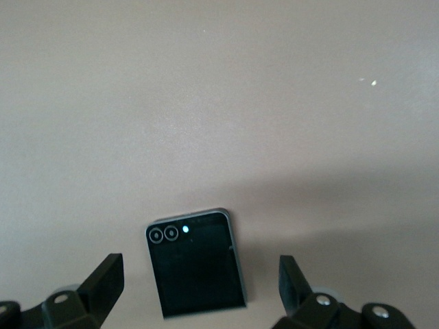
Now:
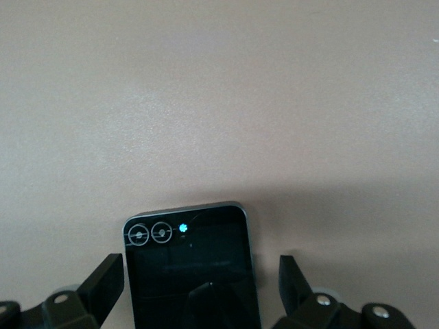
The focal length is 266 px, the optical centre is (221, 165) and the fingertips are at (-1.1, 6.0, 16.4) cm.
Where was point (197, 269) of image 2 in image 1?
[197, 256]
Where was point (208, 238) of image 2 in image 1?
[203, 235]
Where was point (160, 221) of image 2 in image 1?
[170, 225]
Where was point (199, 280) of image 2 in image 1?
[200, 264]
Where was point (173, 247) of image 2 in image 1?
[180, 243]
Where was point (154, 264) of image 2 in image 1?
[168, 256]
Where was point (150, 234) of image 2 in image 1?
[164, 235]
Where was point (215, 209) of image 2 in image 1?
[206, 215]
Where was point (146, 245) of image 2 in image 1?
[162, 242]
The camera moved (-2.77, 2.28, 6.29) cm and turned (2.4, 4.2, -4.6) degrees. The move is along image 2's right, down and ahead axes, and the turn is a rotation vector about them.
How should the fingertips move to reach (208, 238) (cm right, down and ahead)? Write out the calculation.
In image 1: (203, 235)
Lens distortion: small
Without the rotation = (203, 235) rotated by (-2.4, -4.2, 4.6) degrees = (177, 245)
Shift in x = 177 − 208 = -31 px
Pixels from centre = 177 − 221 = -44 px
Depth = (focal length × move right − pixels from centre × move ahead) ÷ shift = (266 × (-2.77) − (-44) × 6.29) ÷ (-31) = (-736.82 − (-276.76)) ÷ (-31) = -460.06 ÷ (-31) = 14.8 cm
Right of the camera = (x − centre x) × depth ÷ focal length = (208 − 221) × 14.8 ÷ 266 = -0.7 cm
Down from the camera = (y − centre y) × depth ÷ focal length = (238 − 165) × 14.8 ÷ 266 = 4.1 cm
Offset = (right, down, depth) − fingertips = (-0.7, 4.1, 14.8) − (-1.1, 6.0, 16.4) = (0.4, -1.9, -1.6) cm
Between the fingers? no
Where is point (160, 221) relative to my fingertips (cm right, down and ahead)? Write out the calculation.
In image 1: (170, 225)
Lens distortion: small, but the point shifts too little to triangulate reliably
Estimated depth ≈ 15.9 cm
Right of the camera = (x − centre x) × depth ÷ focal length = (160 − 221) × 15.9 ÷ 266 = -3.6 cm
Down from the camera = (y − centre y) × depth ÷ focal length = (221 − 165) × 15.9 ÷ 266 = 3.3 cm
Offset = (right, down, depth) − fingertips = (-3.6, 3.3, 15.9) − (-1.1, 6.0, 16.4) = (-2.5, -2.7, -0.5) cm
Between the fingers? no
